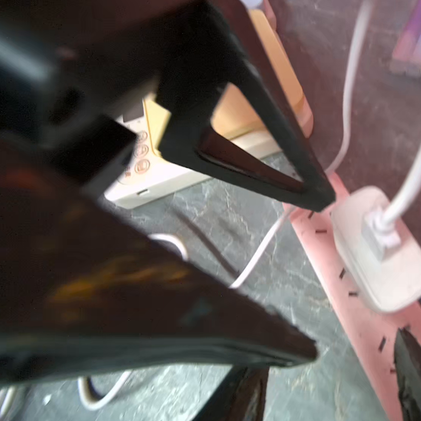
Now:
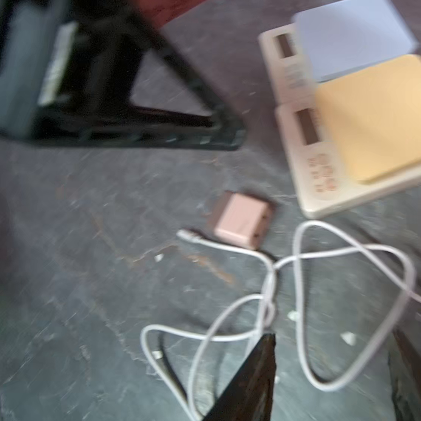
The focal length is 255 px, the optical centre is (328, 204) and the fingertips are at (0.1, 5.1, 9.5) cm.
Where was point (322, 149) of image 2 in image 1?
[141, 126]
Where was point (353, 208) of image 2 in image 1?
[177, 192]
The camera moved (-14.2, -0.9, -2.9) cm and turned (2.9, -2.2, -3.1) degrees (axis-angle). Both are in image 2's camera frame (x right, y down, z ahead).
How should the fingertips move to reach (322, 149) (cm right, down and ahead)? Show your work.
In image 1: (141, 126)
Lens distortion: small
Without the rotation = (141, 126) rotated by (-2.9, 2.2, 3.1) degrees = (162, 132)
Parallax in x = 162 − 322 = -160 px
Pixels from centre = 162 − 328 = -166 px
Depth = (focal length × move right − pixels from centre × move ahead) ÷ parallax = (255 × (-14.2) − (-166) × (-2.9)) ÷ (-160) = (-3621 − 481.4) ÷ (-160) = -4102.4 ÷ (-160) = 25.6 cm
Right of the camera ≈ -0.6 cm
Down from the camera ≈ -5.1 cm
Offset = (right, down, depth) − fingertips = (-0.6, -5.1, 25.6) − (0.1, 5.1, 9.5) = (-0.7, -10.2, 16.1) cm
Between the fingers? no
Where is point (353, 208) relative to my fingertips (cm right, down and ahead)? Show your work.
In image 1: (177, 192)
Lens distortion: small
Without the rotation = (177, 192) rotated by (-2.9, 2.2, 3.1) degrees = (191, 197)
Parallax in x = 191 − 353 = -162 px
Pixels from centre = 191 − 328 = -137 px
Depth = (focal length × move right − pixels from centre × move ahead) ÷ parallax = (255 × (-14.2) − (-137) × (-2.9)) ÷ (-162) = (-3621 − 397.3) ÷ (-162) = -4018.3 ÷ (-162) = 24.8 cm
Right of the camera = (x − centre x) × depth ÷ focal length = (353 − 328) × 24.8 ÷ 255 = 2.4 cm
Down from the camera = (y − centre y) × depth ÷ focal length = (208 − 204) × 24.8 ÷ 255 = 0.4 cm
Offset = (right, down, depth) − fingertips = (2.4, 0.4, 24.8) − (0.1, 5.1, 9.5) = (2.3, -4.7, 15.3) cm
Between the fingers? no
